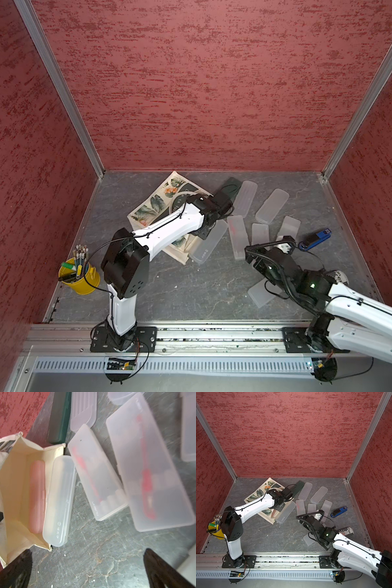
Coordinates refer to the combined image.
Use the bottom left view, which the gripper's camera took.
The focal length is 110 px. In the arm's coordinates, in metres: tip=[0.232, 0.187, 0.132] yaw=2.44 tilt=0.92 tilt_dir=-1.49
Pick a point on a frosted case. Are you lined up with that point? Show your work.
Frosted case: at (60, 501)
Spot straight below the gripper: (139, 534)
Offset right in the image ≈ -0.178 m
Offset up in the image ≈ 0.055 m
Image right, in the arm's axes = (cos(yaw), sin(yaw)) = (cos(2.44), sin(2.44)) = (-0.764, 0.645)
Image up, in the arm's axes = (-sin(yaw), cos(yaw)) = (-0.645, -0.764)
Move = offset right * image right + offset up * image up = -0.178 * (-0.764, 0.645) + 0.055 * (-0.645, -0.764) = (0.101, -0.157) m
Target = tip + move = (0.232, 0.187) + (0.101, -0.157) = (0.333, 0.030) m
Distance to move = sqrt(0.101^2 + (-0.157)^2) = 0.187 m
Lined up (within 0.02 m)? 0.187 >= 0.02, so no
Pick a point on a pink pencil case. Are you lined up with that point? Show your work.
Pink pencil case: at (37, 496)
Spot straight below the gripper: (139, 534)
Offset right in the image ≈ -0.293 m
Offset up in the image ≈ 0.074 m
Image right, in the arm's axes = (cos(yaw), sin(yaw)) = (cos(2.44), sin(2.44)) = (-0.764, 0.645)
Image up, in the arm's axes = (-sin(yaw), cos(yaw)) = (-0.645, -0.764)
Move = offset right * image right + offset up * image up = -0.293 * (-0.764, 0.645) + 0.074 * (-0.645, -0.764) = (0.176, -0.246) m
Target = tip + move = (0.232, 0.187) + (0.176, -0.246) = (0.408, -0.059) m
Distance to move = sqrt(0.176^2 + (-0.246)^2) = 0.302 m
Lined up (within 0.02 m)? 0.302 >= 0.02, so no
